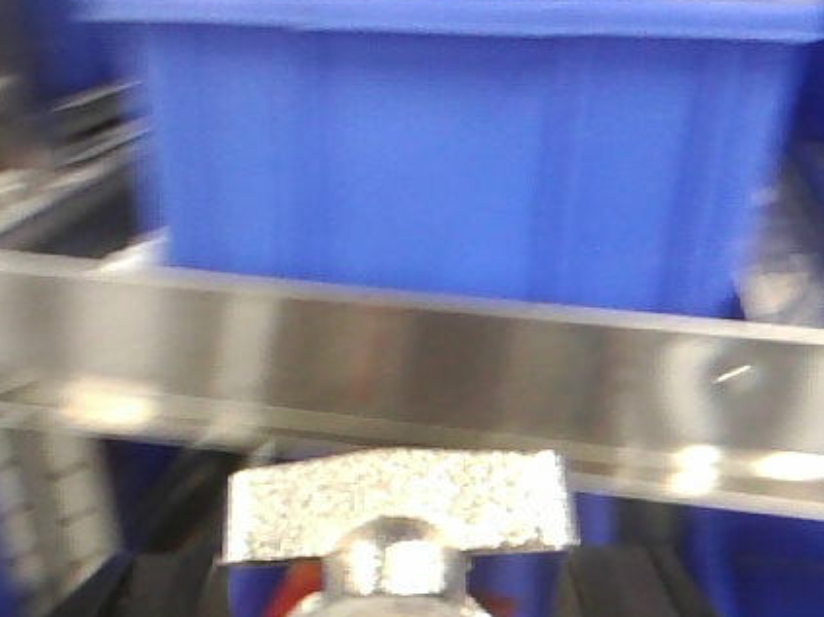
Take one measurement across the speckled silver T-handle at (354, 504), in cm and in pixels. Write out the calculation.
Real size: about 4.1 cm
Edges: (226, 509), (567, 496)
Size in pixels = sqrt((567 - 226)^2 + (509 - 496)^2) = 341 px
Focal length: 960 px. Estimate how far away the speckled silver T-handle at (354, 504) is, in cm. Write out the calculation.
Distance = focal length * real size / size in pixels = 960 * 4.1 / 341 = 11.5 cm
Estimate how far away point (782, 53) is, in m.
0.421
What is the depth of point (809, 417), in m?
0.459
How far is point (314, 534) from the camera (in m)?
0.115
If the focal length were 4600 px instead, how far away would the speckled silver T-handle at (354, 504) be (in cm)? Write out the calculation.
Distance = focal length * real size / size in pixels = 4600 * 4.1 / 341 = 55.3 cm
